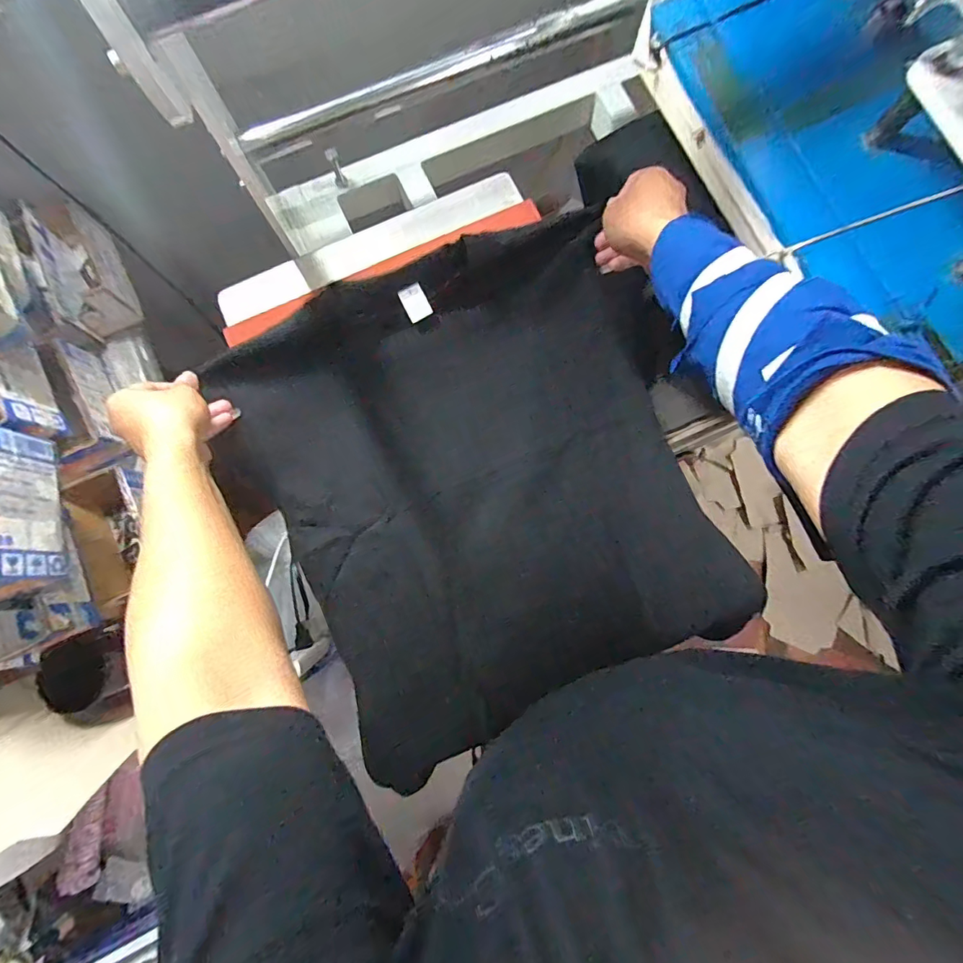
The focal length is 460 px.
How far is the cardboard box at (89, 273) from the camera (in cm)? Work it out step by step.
Edges: (50, 204), (109, 340)
True size ≈ 20.6 cm
Size in pixels = sqrt((109 - 50)^2 + (340 - 204)^2) = 148 px
Distance = focal length * true size / size in pixels = 460 * 20.6 / 148 = 64.0 cm
